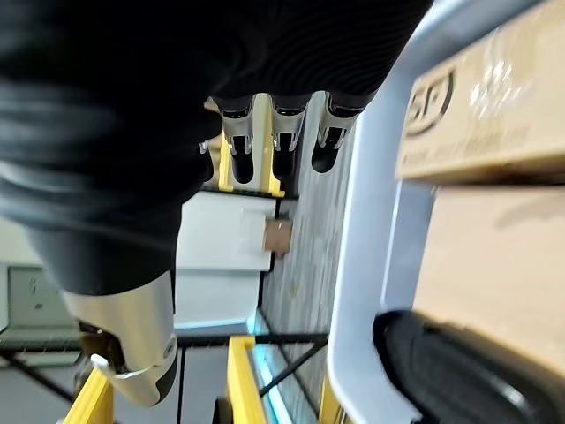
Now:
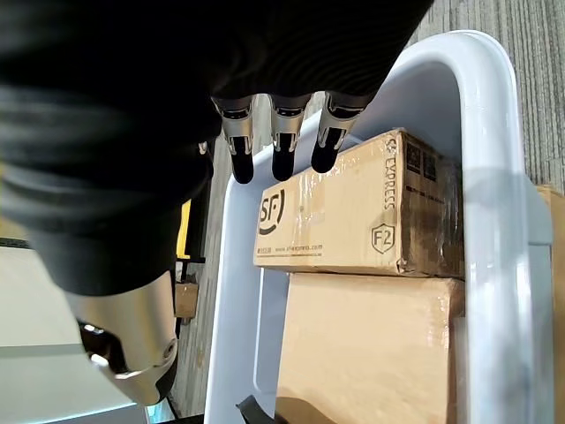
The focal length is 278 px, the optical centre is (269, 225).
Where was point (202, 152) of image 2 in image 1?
on the gripper
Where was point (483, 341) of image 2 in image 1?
out of view
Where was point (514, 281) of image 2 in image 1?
out of view
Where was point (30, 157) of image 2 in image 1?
on the gripper
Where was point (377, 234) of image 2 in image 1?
out of view
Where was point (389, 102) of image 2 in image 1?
out of view
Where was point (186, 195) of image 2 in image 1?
on the gripper
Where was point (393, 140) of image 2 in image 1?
out of view
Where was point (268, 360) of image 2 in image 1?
[399, 285]
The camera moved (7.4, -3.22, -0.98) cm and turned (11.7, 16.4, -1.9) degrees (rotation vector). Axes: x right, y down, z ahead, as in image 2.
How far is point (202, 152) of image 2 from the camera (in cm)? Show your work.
Same point in image 1: it moves with the camera, so can't triangulate
Depth by eye ≈ 6.6 cm
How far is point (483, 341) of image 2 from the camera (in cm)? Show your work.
Same point in image 1: out of view, so can't triangulate
Depth by eye ≈ 14.6 cm
